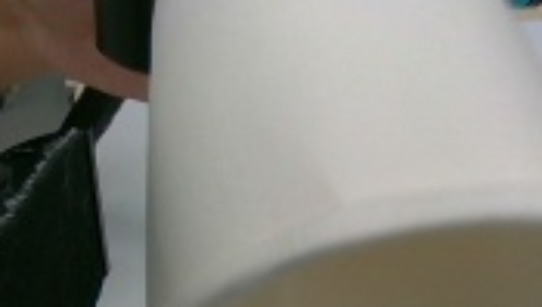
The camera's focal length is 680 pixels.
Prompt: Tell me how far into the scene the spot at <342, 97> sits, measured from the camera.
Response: 7.3cm

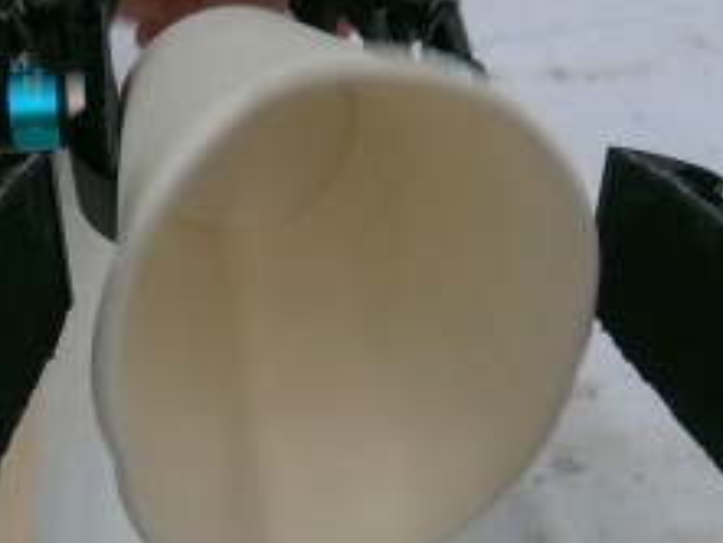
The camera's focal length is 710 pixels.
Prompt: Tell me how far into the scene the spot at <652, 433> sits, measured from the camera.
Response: 23.9cm

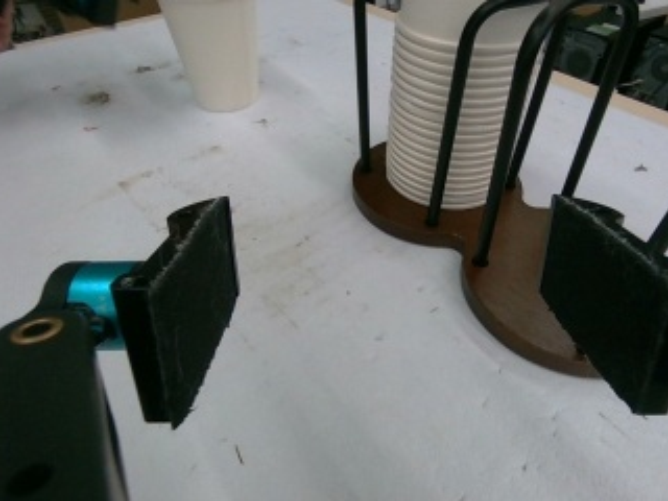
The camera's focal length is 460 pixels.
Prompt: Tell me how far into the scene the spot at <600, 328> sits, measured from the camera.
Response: 9.1cm

